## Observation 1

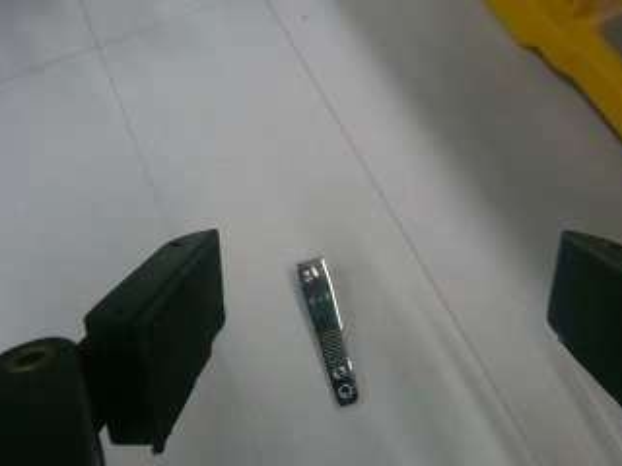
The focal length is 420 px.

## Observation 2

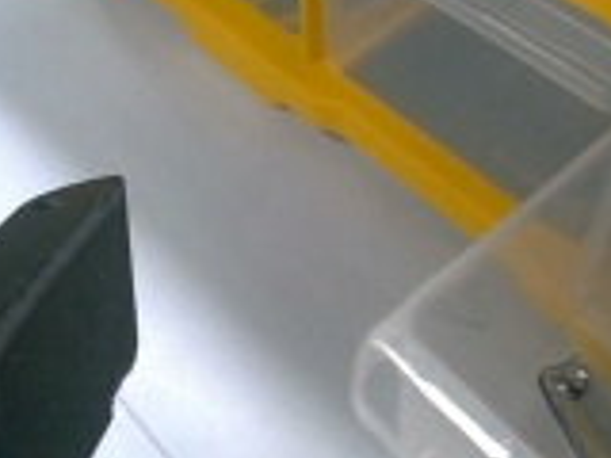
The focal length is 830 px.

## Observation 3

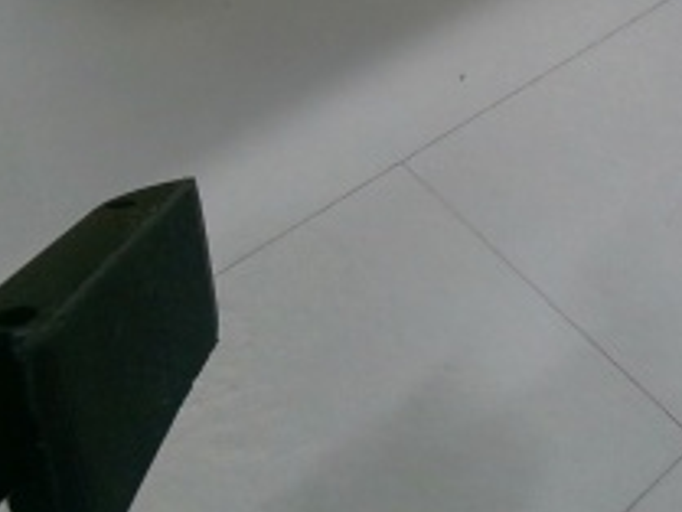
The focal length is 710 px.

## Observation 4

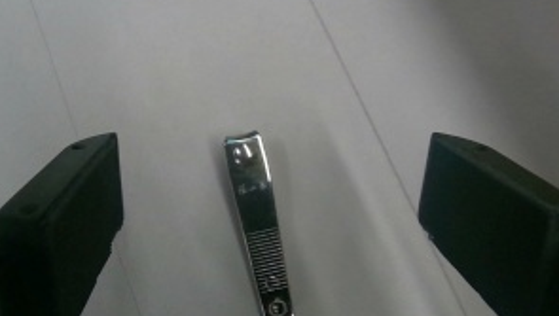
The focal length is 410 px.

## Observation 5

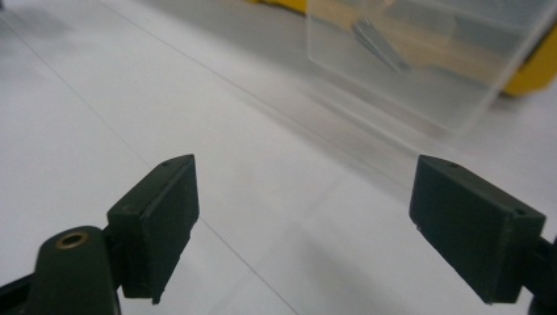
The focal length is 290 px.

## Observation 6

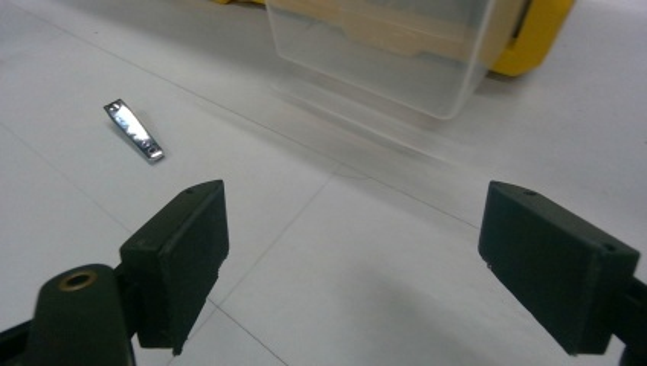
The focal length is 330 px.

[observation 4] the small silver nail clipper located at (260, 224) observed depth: 12.4 centimeters
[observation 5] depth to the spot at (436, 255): 14.5 centimeters
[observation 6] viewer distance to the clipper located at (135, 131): 19.8 centimeters
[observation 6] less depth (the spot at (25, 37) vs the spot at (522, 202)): the spot at (522, 202)
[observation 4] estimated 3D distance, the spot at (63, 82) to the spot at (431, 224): 11.9 centimeters
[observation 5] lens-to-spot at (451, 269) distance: 14.1 centimeters
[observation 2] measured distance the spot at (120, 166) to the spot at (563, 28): 17.1 centimeters
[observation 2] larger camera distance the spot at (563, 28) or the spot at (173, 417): the spot at (173, 417)
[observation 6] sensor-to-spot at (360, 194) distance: 16.9 centimeters
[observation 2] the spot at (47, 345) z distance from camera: 7.7 centimeters
